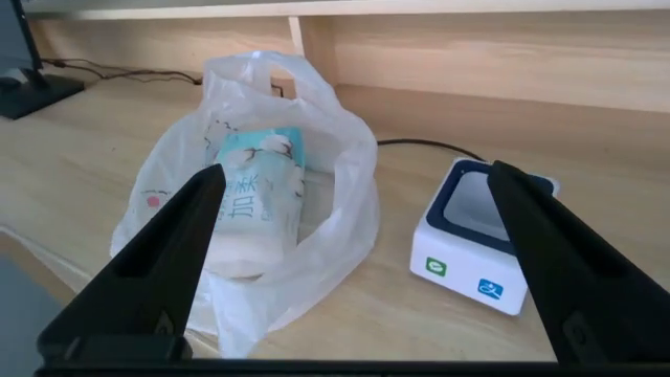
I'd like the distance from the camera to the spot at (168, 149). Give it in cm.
38.8
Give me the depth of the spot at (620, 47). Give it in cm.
43.9
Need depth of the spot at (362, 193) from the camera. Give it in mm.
306
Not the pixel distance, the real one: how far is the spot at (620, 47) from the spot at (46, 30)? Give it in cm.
145.5
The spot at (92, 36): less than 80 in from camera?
yes
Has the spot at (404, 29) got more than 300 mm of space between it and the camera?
yes
